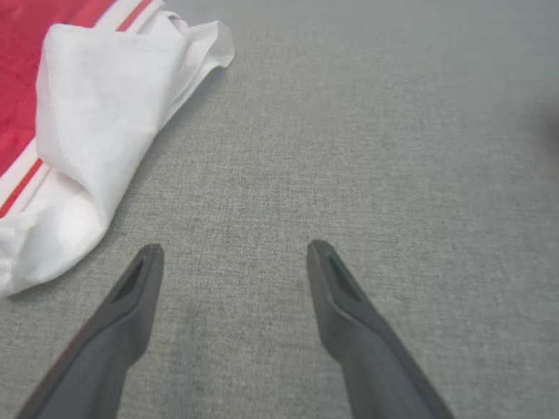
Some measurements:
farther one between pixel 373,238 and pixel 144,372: pixel 373,238
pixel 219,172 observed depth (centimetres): 16
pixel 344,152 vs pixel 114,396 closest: pixel 114,396
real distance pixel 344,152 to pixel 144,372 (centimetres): 12
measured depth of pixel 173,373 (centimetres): 11
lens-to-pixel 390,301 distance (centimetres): 12
